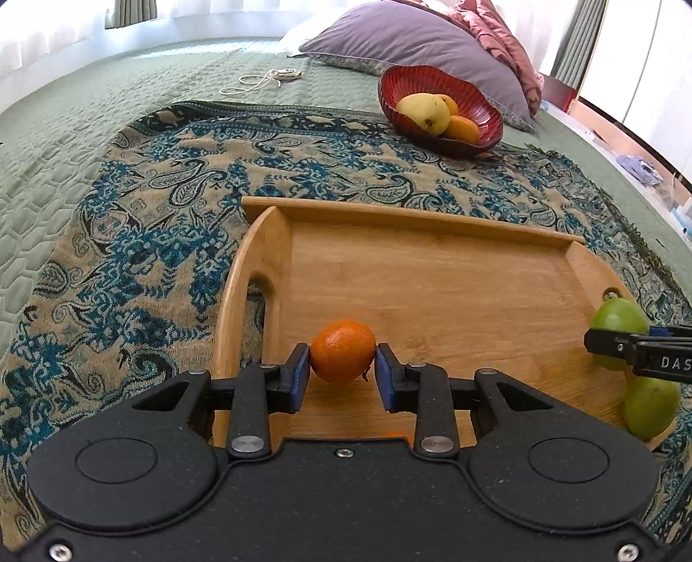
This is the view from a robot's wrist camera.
Prompt: What distance separates the spot at pixel (195, 348) from the camera? (in centimeters)
Response: Roughly 18 cm.

Prompt: Is the spot at pixel (206, 267) more distant from the camera than 49 cm? (Y/N)
Response: N

Prompt: Tell me how far into the scene the spot at pixel (485, 345) sits, measured from the camera. (in centimeters)
Response: About 21 cm.

Prompt: distance from camera to the spot at pixel (240, 383)? (in centimeters)
Response: Somewhere near 9 cm.

Prompt: Calculate the distance from the spot at pixel (195, 348) to the spot at pixel (485, 345). (in centimeters)
Response: roughly 19 cm

Prompt: What's the spatial distance between the spot at pixel (240, 383) and the spot at pixel (206, 267)? (in centimeters)
Response: Estimated: 15 cm.

Prompt: between the spot at pixel (475, 189) and the spot at pixel (563, 317) which is further from camera
Response: The more distant is the spot at pixel (475, 189).

Prompt: what's the real distance the spot at pixel (563, 317) to the spot at pixel (421, 182)
(in centimeters)
Response: Estimated: 21 cm.

